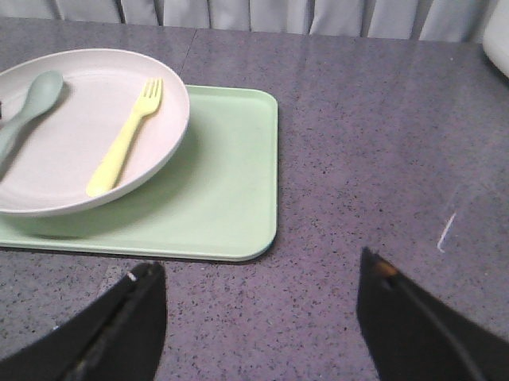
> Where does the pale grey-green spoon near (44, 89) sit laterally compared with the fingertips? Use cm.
left 24 centimeters
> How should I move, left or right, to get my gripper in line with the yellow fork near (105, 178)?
left
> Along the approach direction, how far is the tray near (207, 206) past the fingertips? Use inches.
~9 inches
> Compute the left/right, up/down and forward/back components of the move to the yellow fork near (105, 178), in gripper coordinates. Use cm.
left 14 centimeters, down 6 centimeters, forward 25 centimeters
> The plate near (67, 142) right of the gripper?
no
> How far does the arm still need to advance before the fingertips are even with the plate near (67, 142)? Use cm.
~31 centimeters
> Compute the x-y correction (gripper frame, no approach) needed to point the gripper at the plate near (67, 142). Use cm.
left 20 centimeters, down 4 centimeters
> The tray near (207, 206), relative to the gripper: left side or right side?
left
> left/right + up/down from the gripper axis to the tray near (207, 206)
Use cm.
left 5 centimeters, down 8 centimeters
